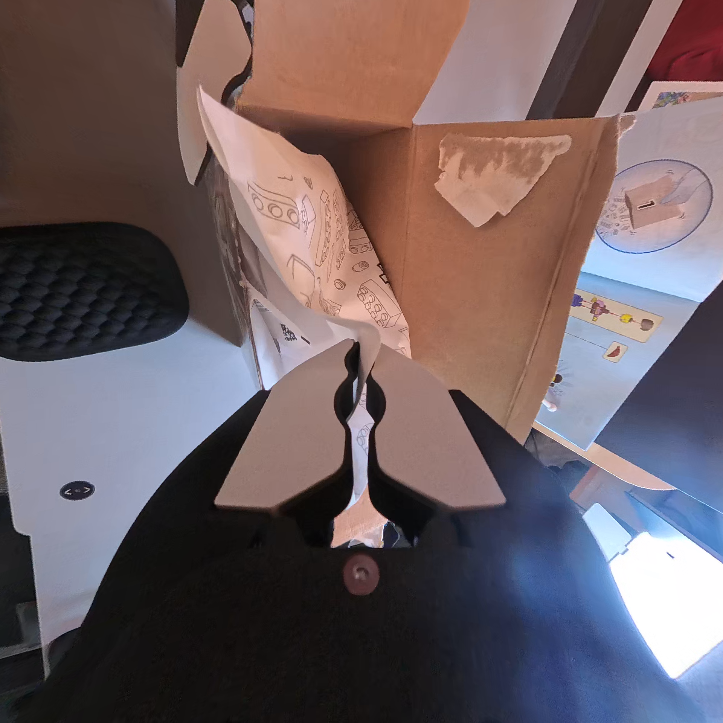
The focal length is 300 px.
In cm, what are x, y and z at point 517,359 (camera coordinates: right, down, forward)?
(8.0, -0.1, 15.5)

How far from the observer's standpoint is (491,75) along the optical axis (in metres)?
0.387

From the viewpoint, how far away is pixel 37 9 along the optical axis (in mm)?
226

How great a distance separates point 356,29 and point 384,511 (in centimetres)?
15.9

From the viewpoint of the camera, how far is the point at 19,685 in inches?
31.08

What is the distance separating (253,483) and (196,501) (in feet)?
0.039

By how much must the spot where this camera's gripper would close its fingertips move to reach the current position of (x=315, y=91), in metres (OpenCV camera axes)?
(-0.017, -0.092, -0.032)

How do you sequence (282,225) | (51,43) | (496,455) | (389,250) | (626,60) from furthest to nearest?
(626,60), (51,43), (389,250), (282,225), (496,455)

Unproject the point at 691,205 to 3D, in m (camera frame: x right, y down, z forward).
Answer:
(0.295, -0.139, 0.271)

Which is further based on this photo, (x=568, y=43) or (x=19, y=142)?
(x=568, y=43)

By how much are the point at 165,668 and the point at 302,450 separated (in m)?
0.042

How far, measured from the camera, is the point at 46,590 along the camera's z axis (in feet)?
1.637

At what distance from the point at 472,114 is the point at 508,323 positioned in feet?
1.316

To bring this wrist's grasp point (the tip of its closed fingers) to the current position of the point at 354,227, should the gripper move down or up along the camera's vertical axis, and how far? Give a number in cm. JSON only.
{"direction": "up", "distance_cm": 7.3}

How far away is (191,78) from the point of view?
16.6 cm

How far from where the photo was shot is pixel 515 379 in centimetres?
16.0

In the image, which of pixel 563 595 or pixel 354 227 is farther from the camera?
pixel 354 227

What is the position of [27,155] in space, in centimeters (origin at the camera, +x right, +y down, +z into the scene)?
(-28.3, -17.4, 25.7)

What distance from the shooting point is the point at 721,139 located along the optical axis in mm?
263

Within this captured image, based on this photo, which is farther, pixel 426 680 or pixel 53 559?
pixel 53 559

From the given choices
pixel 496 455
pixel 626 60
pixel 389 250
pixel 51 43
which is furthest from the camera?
pixel 626 60

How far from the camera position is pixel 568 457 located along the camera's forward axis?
9.594 feet

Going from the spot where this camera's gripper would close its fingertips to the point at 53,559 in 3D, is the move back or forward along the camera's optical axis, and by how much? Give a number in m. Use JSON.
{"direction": "forward", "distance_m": 0.328}

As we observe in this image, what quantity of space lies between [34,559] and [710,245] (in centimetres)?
92.1

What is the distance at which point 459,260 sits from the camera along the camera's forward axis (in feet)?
0.502

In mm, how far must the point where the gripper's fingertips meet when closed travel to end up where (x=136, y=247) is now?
296

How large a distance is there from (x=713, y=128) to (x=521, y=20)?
0.864ft
